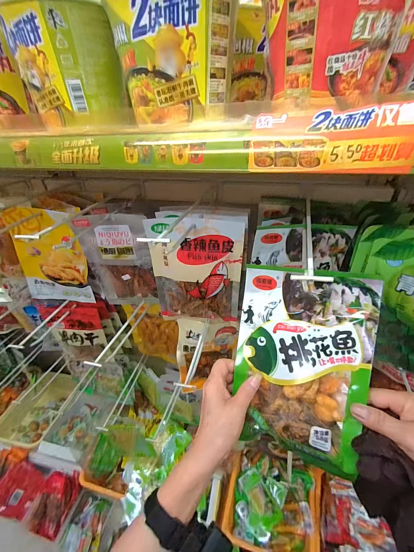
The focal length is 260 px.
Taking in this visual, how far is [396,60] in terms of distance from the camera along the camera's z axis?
0.999ft

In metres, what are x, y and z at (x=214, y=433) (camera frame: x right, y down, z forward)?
(0.009, 0.192, 0.314)

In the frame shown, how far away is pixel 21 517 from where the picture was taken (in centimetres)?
104.6

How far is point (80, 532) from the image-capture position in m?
0.980

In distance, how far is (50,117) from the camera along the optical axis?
32.4 cm

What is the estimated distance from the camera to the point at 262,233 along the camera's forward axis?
430mm

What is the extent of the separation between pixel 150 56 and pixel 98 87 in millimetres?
102

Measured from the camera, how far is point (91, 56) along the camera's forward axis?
0.954ft

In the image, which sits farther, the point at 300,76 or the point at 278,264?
the point at 278,264

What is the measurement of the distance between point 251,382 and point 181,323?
343 mm

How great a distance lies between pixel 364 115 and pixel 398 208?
1.140 ft

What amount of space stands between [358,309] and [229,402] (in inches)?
7.79

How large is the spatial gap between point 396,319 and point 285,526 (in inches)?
37.38

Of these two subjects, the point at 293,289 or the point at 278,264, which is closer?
the point at 293,289

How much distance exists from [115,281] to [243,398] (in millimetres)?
418

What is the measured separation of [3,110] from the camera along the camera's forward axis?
367mm

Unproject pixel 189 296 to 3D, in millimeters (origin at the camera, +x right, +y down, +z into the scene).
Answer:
(-35, 41, 524)

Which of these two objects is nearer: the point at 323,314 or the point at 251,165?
the point at 251,165

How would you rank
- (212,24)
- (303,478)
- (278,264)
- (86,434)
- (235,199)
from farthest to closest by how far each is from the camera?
(86,434), (303,478), (235,199), (278,264), (212,24)

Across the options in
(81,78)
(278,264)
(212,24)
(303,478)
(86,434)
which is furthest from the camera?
(86,434)

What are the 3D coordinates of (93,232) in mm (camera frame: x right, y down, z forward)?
(-237, -92, 543)

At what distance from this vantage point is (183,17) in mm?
225

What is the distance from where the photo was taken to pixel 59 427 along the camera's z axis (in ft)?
4.001
